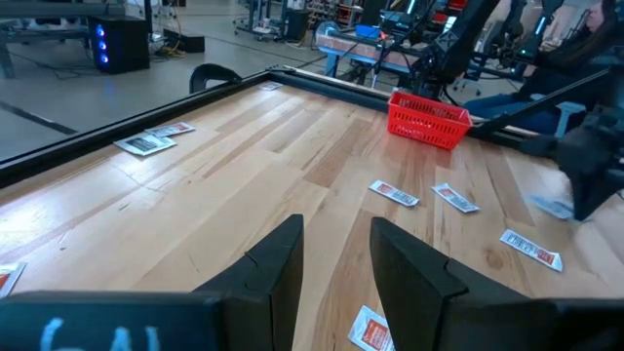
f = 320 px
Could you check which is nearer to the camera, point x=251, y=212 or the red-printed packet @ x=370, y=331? The red-printed packet @ x=370, y=331
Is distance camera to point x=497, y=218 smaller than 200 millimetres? Nope
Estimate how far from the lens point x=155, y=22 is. 3530 millimetres
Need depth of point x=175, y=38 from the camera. 3463 millimetres
